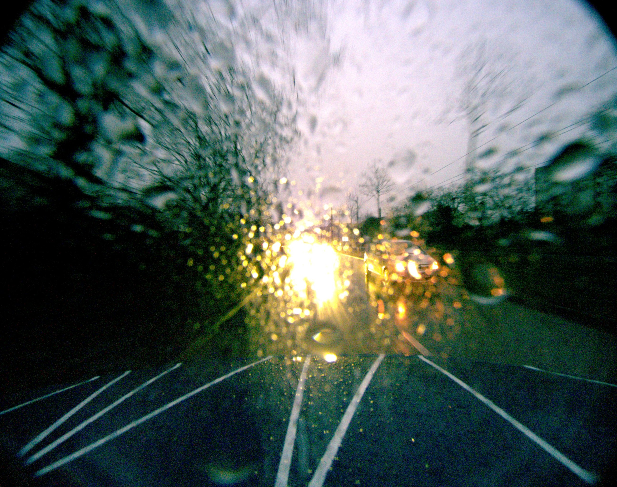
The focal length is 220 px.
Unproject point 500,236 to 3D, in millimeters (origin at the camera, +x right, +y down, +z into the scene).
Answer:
(26879, -1378, 30444)

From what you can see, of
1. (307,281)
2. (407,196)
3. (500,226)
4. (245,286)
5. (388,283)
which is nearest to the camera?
(245,286)

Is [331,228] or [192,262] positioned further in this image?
[331,228]

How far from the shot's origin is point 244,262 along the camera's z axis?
12.7 meters

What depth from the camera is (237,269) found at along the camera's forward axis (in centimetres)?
1061

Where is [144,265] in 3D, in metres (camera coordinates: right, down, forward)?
(-4.51, 0.52, 5.90)

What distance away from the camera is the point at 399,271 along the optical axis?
7743mm

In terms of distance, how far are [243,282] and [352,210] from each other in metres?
22.6

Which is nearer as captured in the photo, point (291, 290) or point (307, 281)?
point (291, 290)

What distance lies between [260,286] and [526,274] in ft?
35.4

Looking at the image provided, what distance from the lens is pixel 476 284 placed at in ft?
23.1

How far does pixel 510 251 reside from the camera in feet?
80.2

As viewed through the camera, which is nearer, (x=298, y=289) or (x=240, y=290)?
(x=240, y=290)

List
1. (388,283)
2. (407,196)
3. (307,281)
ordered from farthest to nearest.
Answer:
(407,196), (307,281), (388,283)

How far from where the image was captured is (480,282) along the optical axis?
23.2 feet

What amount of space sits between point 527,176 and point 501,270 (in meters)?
33.4

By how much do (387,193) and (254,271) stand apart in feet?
42.8

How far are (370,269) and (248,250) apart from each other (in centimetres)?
1054

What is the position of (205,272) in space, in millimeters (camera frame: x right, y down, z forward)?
(-3752, 968, 7789)

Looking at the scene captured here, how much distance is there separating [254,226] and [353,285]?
19.9 meters

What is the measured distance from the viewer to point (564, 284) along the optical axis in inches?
272

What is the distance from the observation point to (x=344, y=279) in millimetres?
9787

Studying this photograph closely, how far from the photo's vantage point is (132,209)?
9433mm
